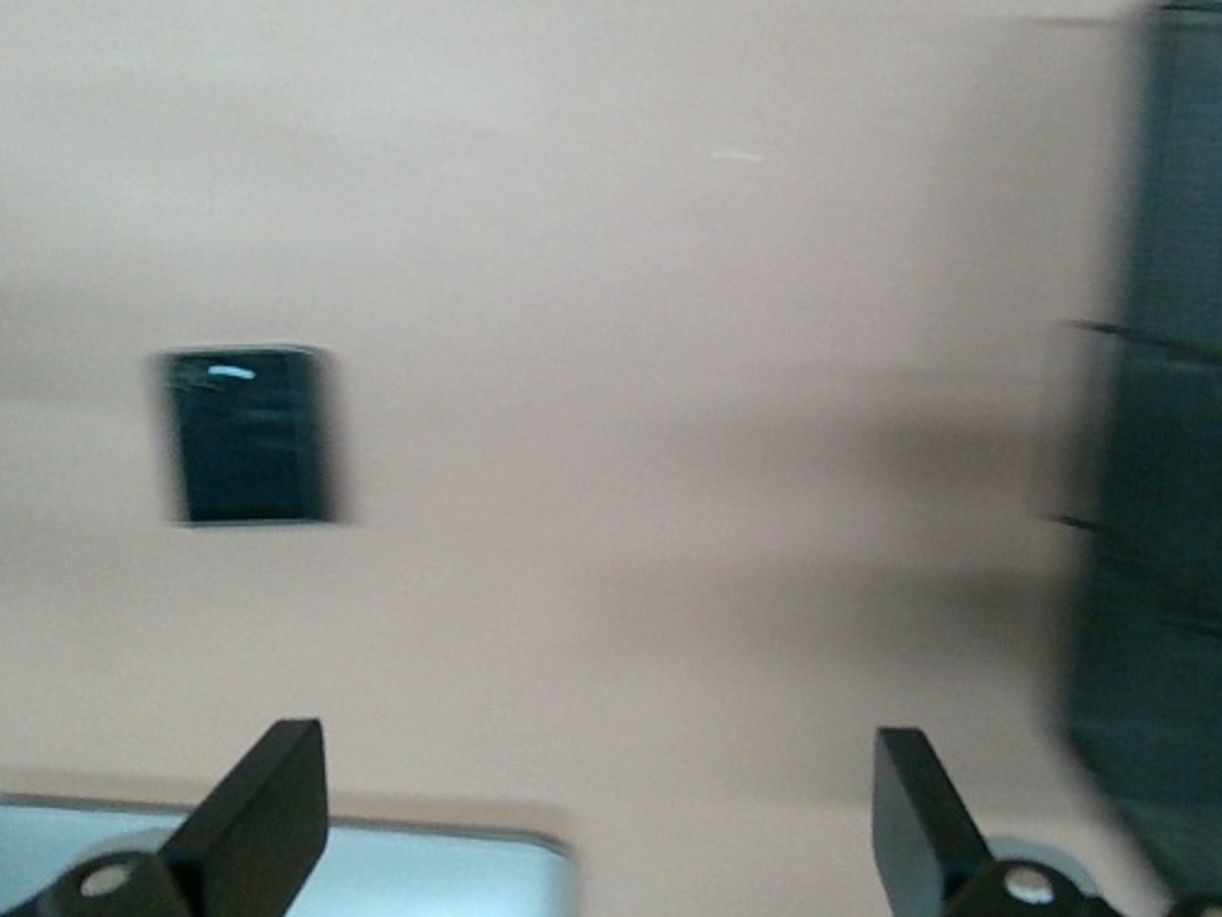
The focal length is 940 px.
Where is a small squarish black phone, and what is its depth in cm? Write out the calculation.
Location: (246, 435)
Opposite edges: (242, 348), (255, 524)
Size in pixels = sqrt((255 - 242)**2 + (524 - 348)**2) = 176 px
Real size ~ 8.5 cm
Depth = focal length * real size / size in pixels = 940 * 8.5 / 176 = 45.4 cm
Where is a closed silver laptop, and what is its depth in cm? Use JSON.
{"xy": [427, 906], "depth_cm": 47.6}
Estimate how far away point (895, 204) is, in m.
0.409
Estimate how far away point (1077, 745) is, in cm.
42.6
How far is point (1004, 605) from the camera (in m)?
0.436
